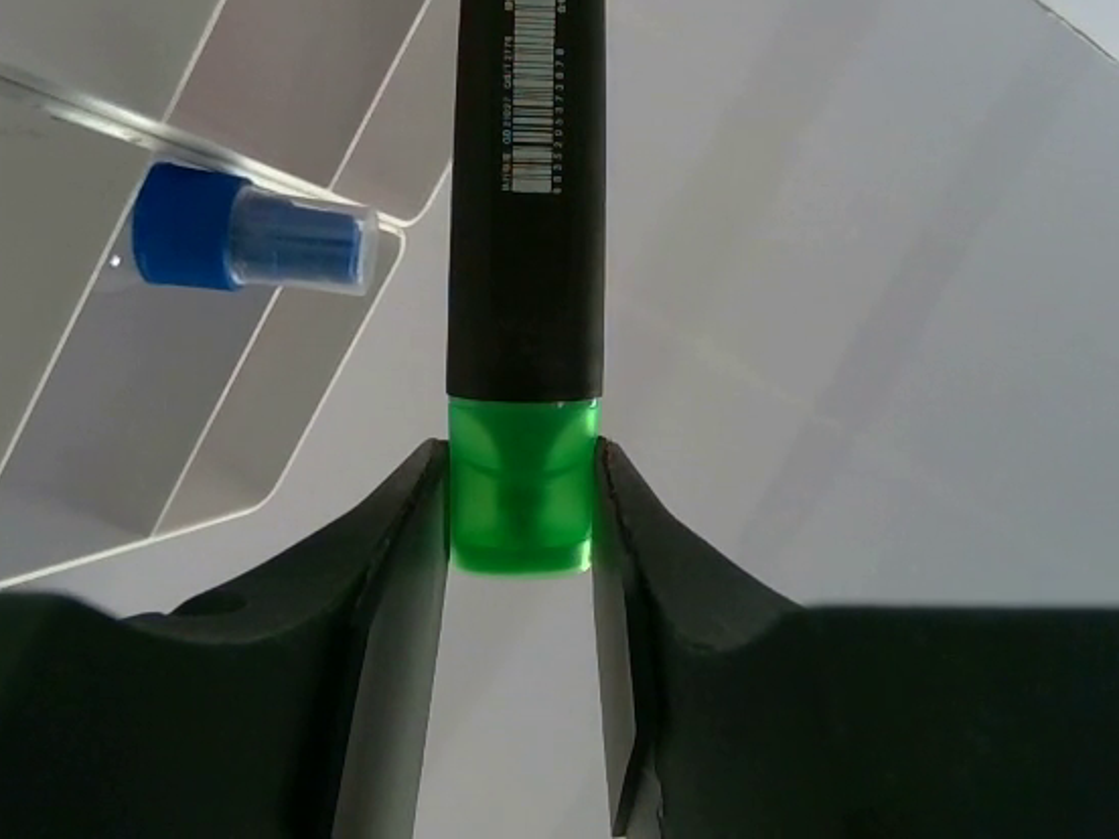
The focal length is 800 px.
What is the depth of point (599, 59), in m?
0.132
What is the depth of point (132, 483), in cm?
19.1
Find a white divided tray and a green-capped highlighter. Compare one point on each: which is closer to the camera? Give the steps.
White divided tray: pixel (258, 29), depth ≈ 17.0 cm
Green-capped highlighter: pixel (524, 373), depth ≈ 13.3 cm
Comparison: 13.3 < 17.0
Closer to the camera: green-capped highlighter
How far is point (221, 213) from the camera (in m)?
0.144
